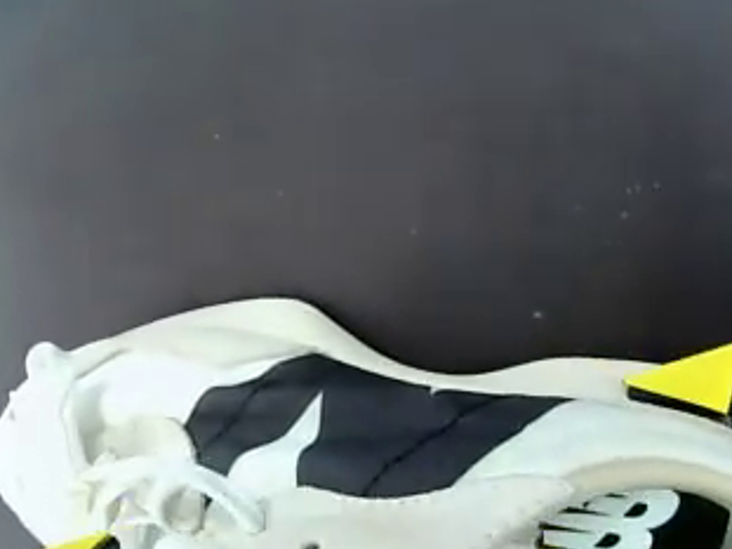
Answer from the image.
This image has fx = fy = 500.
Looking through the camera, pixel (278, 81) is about 7.2 inches away.
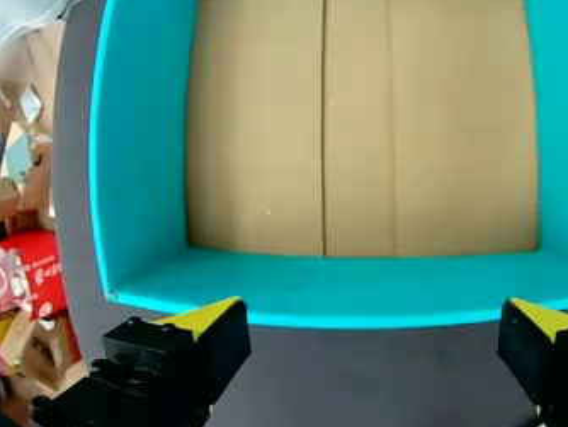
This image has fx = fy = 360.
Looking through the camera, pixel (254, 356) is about 15.0 inches away.
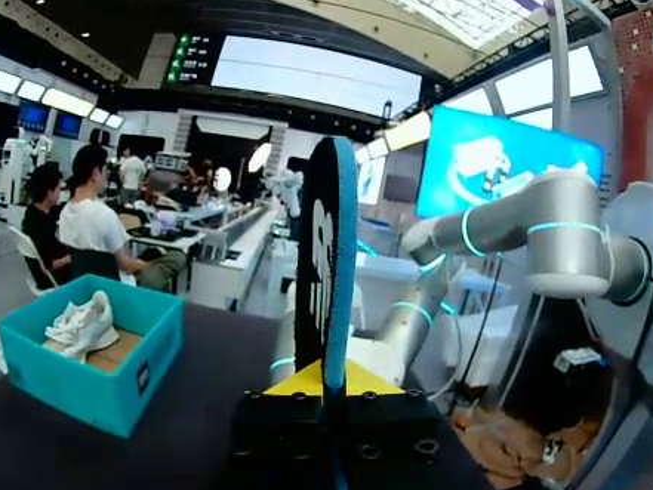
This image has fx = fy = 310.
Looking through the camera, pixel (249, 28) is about 210.7 inches away.
